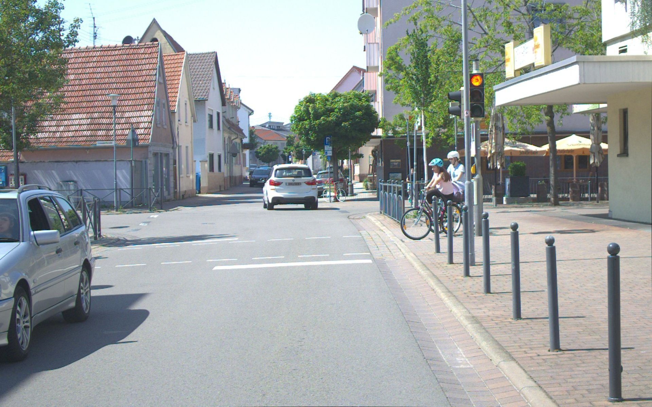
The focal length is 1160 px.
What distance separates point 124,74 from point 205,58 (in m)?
20.7

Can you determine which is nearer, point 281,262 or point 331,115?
point 281,262

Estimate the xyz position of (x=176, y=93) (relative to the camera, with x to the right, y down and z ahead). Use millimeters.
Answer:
(-7284, -5191, 57372)

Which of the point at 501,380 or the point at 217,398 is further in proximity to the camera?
the point at 501,380

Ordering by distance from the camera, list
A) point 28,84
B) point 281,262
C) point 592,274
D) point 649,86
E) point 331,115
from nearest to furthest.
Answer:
point 592,274 → point 281,262 → point 649,86 → point 28,84 → point 331,115

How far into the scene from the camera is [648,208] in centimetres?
2366

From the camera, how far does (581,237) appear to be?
1980 centimetres

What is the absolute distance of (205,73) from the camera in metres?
74.4

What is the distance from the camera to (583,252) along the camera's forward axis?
17252mm

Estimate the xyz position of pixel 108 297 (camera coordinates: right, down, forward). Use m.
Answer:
(-2.65, 1.21, 14.38)

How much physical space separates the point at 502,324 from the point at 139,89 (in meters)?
45.5

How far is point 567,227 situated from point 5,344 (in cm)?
1556

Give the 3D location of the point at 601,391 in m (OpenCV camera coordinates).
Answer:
(1.83, 1.26, 7.67)

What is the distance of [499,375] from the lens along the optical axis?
28.3 ft

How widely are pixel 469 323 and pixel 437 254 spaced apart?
714cm

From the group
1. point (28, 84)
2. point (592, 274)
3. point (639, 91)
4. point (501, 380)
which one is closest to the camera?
point (501, 380)

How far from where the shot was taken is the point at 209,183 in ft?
236

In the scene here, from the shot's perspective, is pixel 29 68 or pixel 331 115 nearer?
pixel 29 68

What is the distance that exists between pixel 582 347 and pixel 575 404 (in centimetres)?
216

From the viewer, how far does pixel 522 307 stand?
10910mm

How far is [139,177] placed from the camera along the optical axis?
48.6 meters

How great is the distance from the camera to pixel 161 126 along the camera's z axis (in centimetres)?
5304

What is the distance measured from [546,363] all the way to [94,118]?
47.4 m
